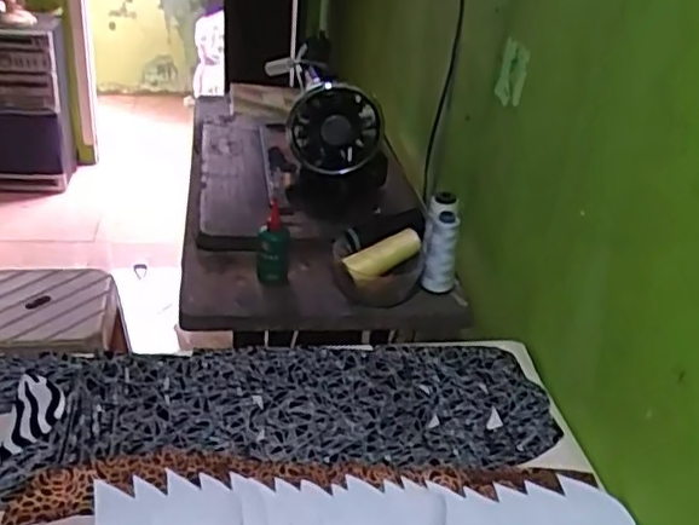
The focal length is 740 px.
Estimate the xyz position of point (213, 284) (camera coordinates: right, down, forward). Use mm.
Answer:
(-191, 31, 1037)

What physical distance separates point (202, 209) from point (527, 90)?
0.54 meters

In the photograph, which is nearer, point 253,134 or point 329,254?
point 329,254

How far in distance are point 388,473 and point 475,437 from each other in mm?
118

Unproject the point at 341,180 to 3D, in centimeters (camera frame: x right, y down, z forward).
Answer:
(-1.3, -13.2, 119.1)

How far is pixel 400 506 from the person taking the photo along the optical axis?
2.257 ft

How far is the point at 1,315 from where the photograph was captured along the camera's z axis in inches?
58.92

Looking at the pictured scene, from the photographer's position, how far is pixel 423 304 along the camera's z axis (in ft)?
3.45

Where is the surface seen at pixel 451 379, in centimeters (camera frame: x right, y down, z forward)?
(11.9, 13.5, 85.7)

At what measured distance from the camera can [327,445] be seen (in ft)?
2.47

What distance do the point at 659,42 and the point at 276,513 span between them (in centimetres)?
55.6

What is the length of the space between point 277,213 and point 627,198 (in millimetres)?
568

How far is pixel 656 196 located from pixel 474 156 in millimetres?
481

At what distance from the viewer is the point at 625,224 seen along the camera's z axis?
2.401 ft

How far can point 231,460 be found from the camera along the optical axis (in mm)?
718

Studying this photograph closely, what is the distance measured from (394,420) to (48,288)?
41.11 inches

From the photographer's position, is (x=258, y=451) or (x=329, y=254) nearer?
(x=258, y=451)

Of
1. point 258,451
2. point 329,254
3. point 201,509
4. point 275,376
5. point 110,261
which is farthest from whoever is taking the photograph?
point 110,261

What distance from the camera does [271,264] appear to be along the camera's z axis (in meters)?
1.02

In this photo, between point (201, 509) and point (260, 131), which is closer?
point (201, 509)

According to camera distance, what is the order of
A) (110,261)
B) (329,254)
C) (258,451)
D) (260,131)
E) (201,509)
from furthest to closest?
(110,261) → (260,131) → (329,254) → (258,451) → (201,509)

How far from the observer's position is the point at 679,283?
2.109 ft

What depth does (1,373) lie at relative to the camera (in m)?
0.78
